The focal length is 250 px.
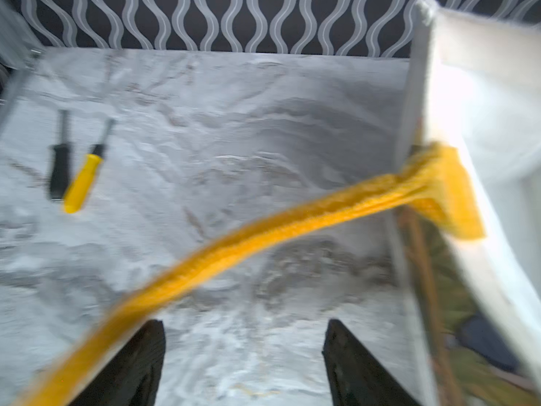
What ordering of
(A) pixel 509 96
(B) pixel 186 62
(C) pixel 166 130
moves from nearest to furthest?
(A) pixel 509 96, (C) pixel 166 130, (B) pixel 186 62

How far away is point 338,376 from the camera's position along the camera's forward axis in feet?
0.304

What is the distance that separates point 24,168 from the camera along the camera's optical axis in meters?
0.286

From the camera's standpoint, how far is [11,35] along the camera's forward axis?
356 millimetres

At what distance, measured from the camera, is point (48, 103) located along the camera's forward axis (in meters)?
0.329

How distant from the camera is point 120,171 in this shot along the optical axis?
29.9cm

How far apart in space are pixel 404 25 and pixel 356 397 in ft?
1.640

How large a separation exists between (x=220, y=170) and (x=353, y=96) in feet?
0.774

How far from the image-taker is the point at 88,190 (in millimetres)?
281

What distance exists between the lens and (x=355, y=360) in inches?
3.12

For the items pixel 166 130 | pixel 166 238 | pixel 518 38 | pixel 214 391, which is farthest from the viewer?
pixel 166 130

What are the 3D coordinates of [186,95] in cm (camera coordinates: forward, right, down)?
(36.0, -12.8, -15.4)

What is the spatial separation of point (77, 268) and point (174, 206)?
11.9 cm

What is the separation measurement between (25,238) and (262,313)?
0.912 feet

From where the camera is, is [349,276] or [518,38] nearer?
[518,38]

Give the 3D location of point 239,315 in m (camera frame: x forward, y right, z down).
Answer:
(0.250, -0.033, 0.107)

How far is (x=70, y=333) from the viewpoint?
0.225m

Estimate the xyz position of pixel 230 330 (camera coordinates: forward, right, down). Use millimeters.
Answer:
(244, -41, 118)

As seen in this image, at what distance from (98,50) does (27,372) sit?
1.406 feet

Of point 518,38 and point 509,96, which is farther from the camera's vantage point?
point 509,96

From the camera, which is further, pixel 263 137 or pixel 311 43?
pixel 311 43

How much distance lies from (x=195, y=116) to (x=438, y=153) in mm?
309

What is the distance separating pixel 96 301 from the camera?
9.39 inches
